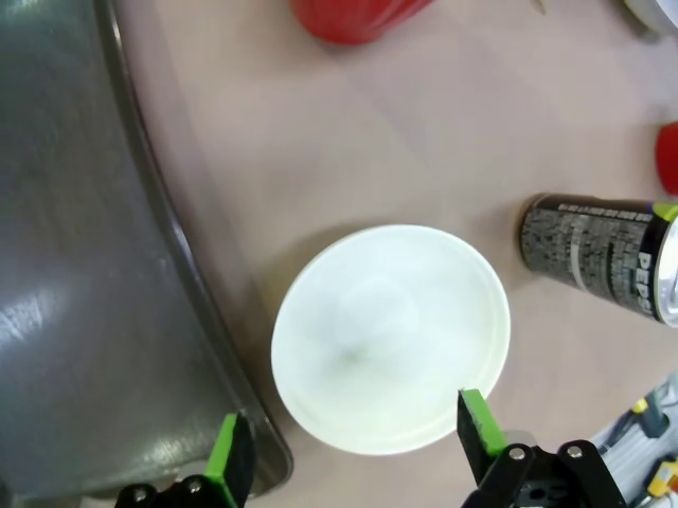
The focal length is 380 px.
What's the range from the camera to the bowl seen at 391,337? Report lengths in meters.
I'd say 0.205 m.
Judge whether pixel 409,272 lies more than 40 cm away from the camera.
No.
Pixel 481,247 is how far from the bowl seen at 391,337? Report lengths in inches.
roughly 3.2 in
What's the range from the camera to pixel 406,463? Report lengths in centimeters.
Approximately 24.4 cm.
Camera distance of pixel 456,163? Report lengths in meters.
The depth is 0.209 m.
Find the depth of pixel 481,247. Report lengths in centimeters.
Maybe 22.4 cm.
